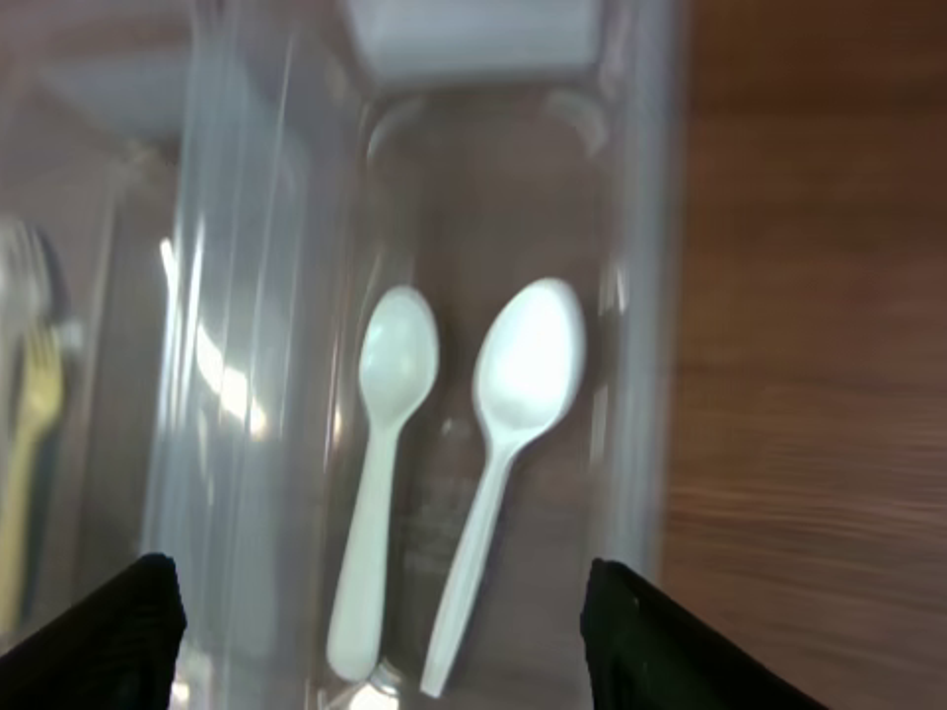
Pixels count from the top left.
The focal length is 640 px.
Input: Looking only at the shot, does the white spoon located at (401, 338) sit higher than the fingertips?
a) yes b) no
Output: a
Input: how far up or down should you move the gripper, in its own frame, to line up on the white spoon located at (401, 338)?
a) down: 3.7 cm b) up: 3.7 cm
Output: a
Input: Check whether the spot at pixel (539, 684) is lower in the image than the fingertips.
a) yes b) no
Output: a
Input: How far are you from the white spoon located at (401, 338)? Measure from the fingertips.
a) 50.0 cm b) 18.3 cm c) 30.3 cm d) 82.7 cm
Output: b
